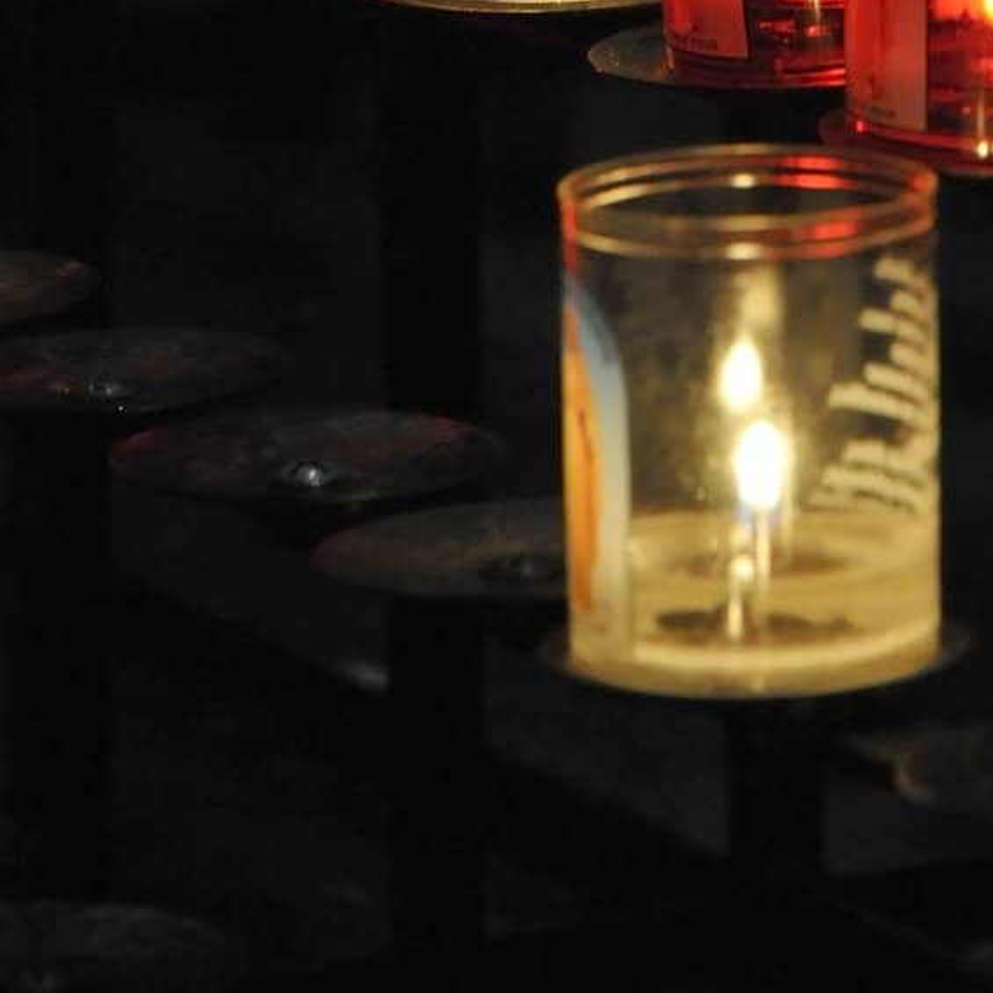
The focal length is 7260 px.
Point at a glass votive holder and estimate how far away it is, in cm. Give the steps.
Position in the image: (749, 420)
Endpoints: (744, 144), (754, 696)
Span in pixels = √((754 - 744)² + (696 - 144)²) = 552 px
Physical span ≈ 8.2 cm
Depth = focal length × physical span / span in pixels = 7260 × 8.2 / 552 = 107.8 cm
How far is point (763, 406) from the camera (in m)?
1.078
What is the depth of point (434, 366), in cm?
133.8
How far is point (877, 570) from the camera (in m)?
1.085
